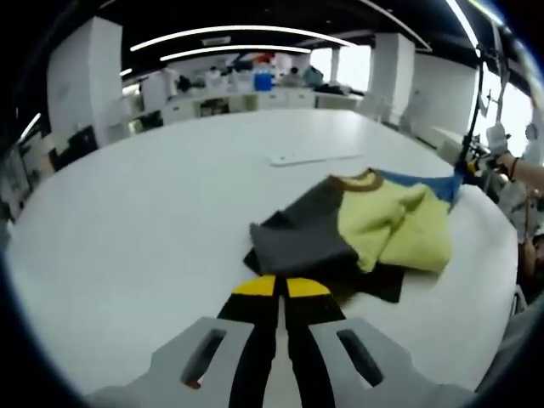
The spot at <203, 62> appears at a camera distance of 4.205 meters.
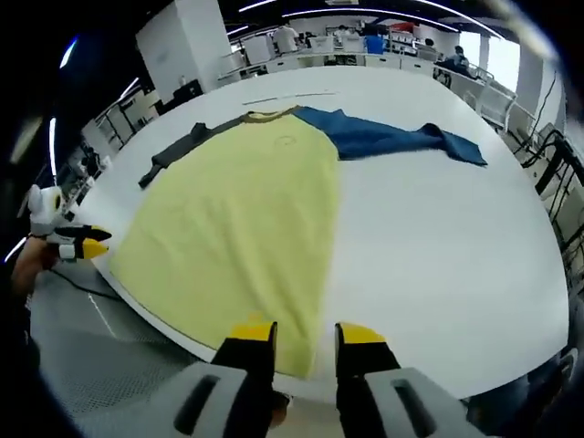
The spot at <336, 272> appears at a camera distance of 0.151 meters.
